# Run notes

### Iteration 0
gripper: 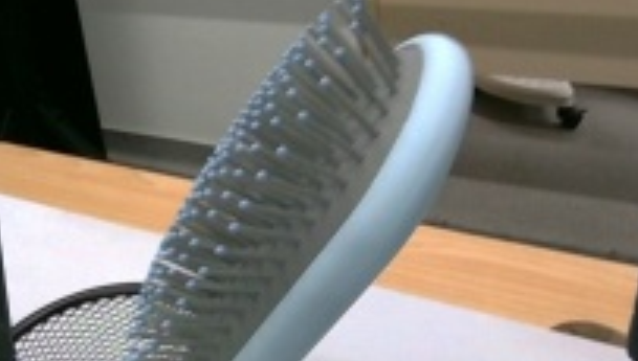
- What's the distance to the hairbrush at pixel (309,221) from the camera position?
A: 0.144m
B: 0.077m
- A

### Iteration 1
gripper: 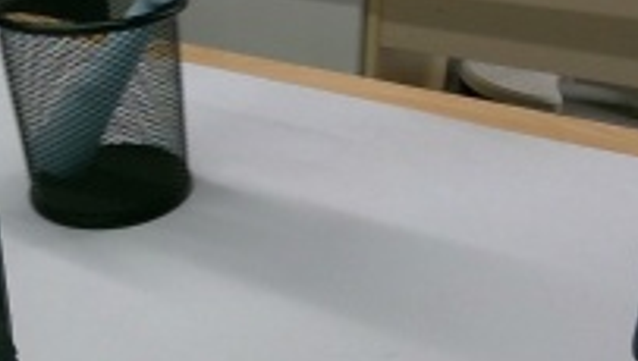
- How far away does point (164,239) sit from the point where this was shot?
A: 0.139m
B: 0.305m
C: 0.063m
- B
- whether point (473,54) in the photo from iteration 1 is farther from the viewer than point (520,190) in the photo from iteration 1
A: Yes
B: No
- A
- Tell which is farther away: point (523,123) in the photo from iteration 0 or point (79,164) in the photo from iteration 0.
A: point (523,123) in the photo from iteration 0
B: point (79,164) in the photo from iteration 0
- A
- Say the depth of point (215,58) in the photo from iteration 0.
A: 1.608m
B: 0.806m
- A
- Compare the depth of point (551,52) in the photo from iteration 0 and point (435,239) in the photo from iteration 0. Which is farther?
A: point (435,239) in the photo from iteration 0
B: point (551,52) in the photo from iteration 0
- B
